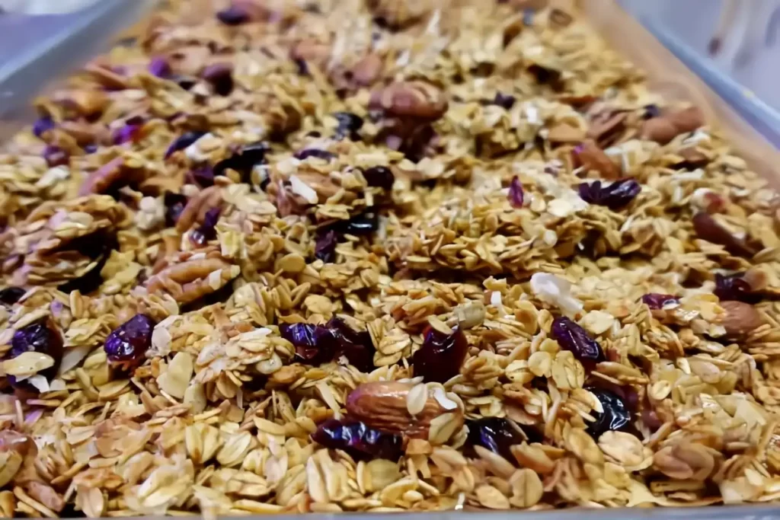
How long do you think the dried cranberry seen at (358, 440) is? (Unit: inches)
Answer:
Roughly 0.6 in at its longest.
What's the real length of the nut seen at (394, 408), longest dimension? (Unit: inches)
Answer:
It's 0.8 in long.
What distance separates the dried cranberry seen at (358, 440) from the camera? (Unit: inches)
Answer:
Somewhere near 6.7 in.
